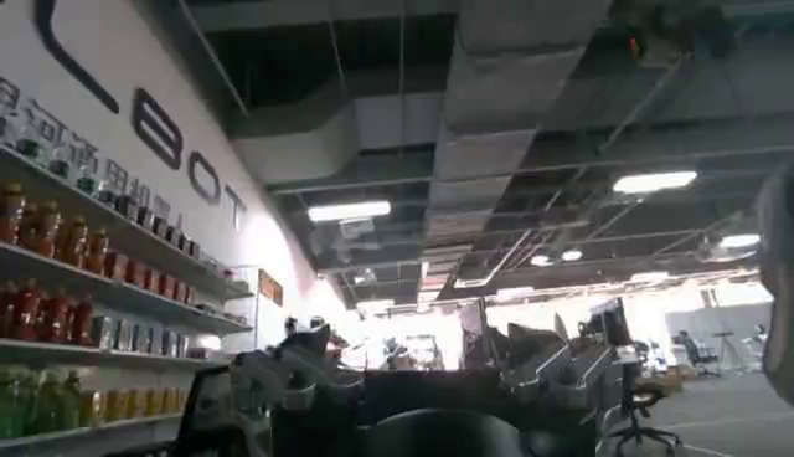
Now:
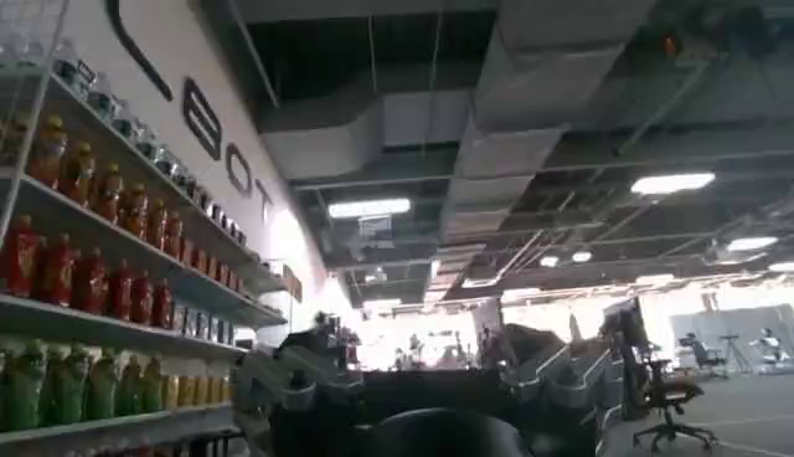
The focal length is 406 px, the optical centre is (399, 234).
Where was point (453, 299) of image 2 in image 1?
[447, 299]
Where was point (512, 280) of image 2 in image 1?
[505, 279]
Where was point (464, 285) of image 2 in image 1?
[456, 285]
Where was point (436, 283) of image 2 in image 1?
[427, 284]
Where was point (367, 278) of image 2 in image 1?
[357, 280]
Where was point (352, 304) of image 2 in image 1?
[347, 305]
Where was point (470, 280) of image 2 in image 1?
[462, 280]
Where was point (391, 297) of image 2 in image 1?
[384, 298]
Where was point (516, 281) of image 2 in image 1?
[509, 280]
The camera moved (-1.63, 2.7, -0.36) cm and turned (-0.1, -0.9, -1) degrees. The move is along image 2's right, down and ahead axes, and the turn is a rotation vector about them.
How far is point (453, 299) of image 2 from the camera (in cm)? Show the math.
Same point in image 1: (447, 299)
Lens distortion: small
With the camera's turn undone = (447, 299) rotated by (0.1, 0.9, 1) degrees = (452, 299)
Parallax in x = 452 - 453 = -1 px, too small to triangulate
Estimated depth ≈ 464.6 cm
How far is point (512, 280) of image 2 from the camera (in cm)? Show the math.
Same point in image 1: (505, 279)
Lens distortion: small
With the camera's turn undone = (505, 279) rotated by (0.1, 0.9, 1) degrees = (511, 280)
Parallax in x = 511 - 512 = -1 px, too small to triangulate
Estimated depth ≈ 477.7 cm
